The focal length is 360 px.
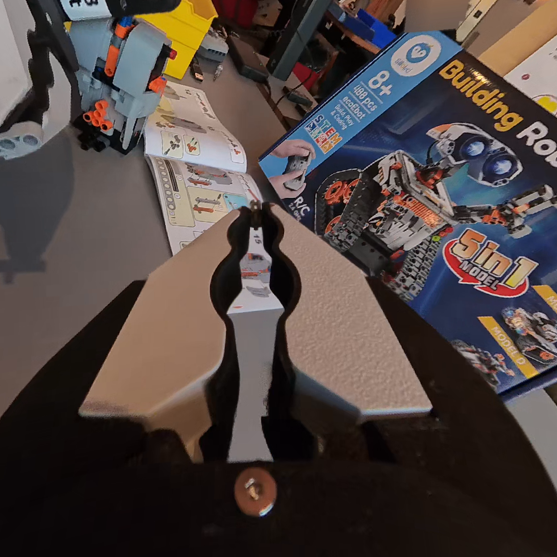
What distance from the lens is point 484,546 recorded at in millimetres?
50

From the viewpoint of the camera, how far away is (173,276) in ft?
0.31

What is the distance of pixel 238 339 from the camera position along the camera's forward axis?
0.28 meters

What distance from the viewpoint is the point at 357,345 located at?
80mm

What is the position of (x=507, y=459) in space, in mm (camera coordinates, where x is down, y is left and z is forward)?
(28, -36, 63)

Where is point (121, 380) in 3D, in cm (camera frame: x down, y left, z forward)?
(1.9, 3.1, 7.1)

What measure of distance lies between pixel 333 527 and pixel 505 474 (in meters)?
0.03

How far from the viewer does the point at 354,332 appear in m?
0.08

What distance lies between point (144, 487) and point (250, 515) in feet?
0.05

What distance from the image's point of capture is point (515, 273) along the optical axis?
0.28 m

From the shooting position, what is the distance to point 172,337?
3.12 inches

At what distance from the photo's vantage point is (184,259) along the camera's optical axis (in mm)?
102

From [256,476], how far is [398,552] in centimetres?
2.0

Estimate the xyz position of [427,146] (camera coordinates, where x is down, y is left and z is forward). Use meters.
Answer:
(-0.121, -0.133, 0.322)

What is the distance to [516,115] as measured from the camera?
0.29 metres
